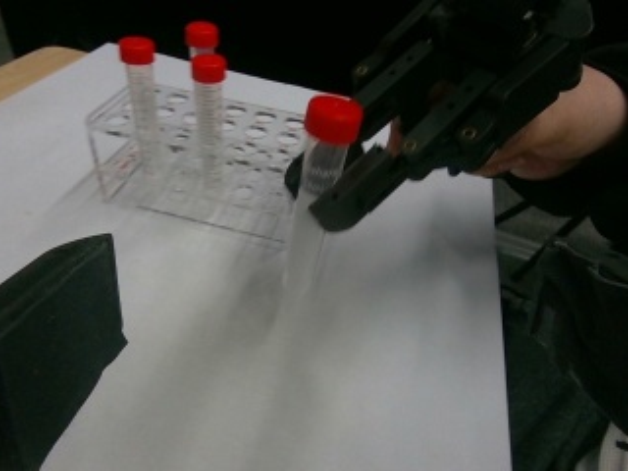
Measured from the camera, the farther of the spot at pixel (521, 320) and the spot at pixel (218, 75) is the spot at pixel (521, 320).
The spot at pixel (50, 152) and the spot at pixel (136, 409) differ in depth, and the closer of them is the spot at pixel (136, 409).
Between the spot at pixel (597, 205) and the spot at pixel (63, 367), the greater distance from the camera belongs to the spot at pixel (597, 205).
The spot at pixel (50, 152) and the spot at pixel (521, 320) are 425 millimeters apart.
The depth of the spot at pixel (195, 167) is 295 millimeters.
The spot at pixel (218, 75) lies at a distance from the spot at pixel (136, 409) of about 195 millimeters.
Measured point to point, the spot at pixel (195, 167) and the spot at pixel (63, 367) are 242 millimeters apart.
